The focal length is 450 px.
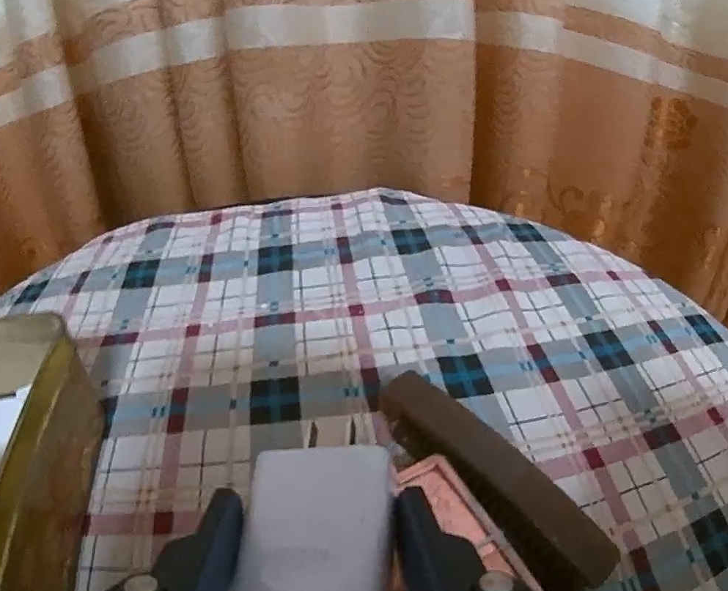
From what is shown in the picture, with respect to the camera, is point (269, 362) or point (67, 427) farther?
point (269, 362)

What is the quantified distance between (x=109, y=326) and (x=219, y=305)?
0.063 meters

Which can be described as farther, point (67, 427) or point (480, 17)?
point (480, 17)

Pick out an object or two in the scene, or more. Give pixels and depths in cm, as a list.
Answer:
- gold-rimmed tray (52,400): 12.0 cm
- white charger (316,546): 9.5 cm
- copper-coloured flat case (448,502): 12.1 cm
- dark brown bar (499,488): 12.0 cm
- desk (331,297): 23.4 cm

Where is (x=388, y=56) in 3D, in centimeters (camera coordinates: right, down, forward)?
(2.2, -18.4, 30.8)

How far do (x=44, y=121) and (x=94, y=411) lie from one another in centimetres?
28.4

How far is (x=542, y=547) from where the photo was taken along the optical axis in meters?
0.107

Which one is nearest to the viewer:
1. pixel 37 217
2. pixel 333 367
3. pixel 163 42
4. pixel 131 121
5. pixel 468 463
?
pixel 468 463

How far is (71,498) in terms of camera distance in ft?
0.390

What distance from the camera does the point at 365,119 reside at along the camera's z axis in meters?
0.340

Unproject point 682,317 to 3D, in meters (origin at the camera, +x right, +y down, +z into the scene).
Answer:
(0.190, 0.002, 0.220)

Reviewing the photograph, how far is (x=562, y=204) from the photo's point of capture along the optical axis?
501mm

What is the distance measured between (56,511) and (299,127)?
0.306 m

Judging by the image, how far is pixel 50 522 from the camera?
0.330 ft

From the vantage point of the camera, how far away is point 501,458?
0.420 feet

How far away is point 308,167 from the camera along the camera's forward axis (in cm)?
35.2

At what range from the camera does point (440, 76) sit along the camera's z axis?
0.995 feet

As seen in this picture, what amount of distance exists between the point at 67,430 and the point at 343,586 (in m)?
0.111
